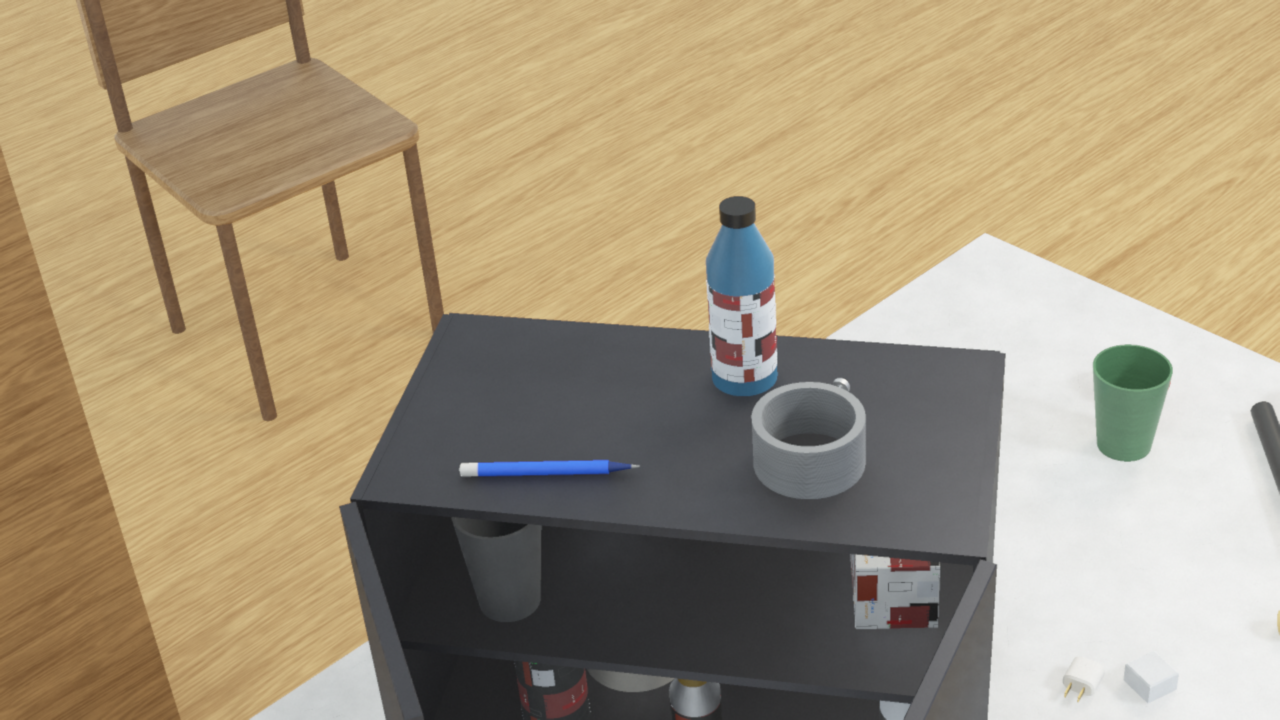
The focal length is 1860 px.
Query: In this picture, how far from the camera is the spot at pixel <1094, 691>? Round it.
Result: 1.7 m
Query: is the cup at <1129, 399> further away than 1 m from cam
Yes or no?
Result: Yes
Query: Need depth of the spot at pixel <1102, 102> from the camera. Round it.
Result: 4.2 m
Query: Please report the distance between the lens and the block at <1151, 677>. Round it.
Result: 1.7 m
